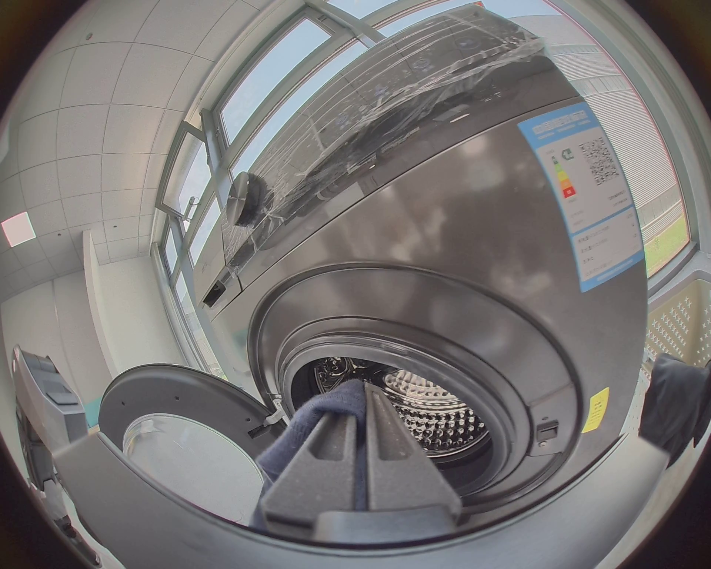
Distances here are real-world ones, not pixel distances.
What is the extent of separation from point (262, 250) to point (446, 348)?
0.643 feet

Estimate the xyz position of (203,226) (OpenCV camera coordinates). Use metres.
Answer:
(-1.708, -0.655, 1.760)

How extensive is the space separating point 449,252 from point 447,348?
0.07 meters

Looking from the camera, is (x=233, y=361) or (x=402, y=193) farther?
(x=233, y=361)

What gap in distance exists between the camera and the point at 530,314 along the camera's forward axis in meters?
0.10

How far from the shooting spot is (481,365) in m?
0.13

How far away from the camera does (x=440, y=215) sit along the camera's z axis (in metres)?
0.11

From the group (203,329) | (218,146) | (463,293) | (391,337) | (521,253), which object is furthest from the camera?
(203,329)

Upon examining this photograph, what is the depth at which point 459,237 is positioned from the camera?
0.352ft

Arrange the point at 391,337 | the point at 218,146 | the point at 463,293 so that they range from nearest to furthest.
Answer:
1. the point at 463,293
2. the point at 391,337
3. the point at 218,146

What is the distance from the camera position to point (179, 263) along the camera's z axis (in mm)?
2044

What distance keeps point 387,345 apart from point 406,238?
3.47 inches

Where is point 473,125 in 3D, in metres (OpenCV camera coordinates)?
(0.070, -0.095, 0.083)

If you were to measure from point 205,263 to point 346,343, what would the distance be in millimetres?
281

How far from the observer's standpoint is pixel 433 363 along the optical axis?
0.460ft

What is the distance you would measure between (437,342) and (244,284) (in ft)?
0.74

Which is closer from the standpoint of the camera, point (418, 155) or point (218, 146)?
point (418, 155)

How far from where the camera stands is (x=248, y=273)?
21.3 cm

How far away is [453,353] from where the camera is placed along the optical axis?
0.14 metres

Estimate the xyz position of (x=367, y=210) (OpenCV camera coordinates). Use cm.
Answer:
(0.9, -5.1, 12.9)

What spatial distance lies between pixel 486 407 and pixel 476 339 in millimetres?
66

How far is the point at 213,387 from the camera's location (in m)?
0.25

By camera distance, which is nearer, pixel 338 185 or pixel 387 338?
pixel 338 185
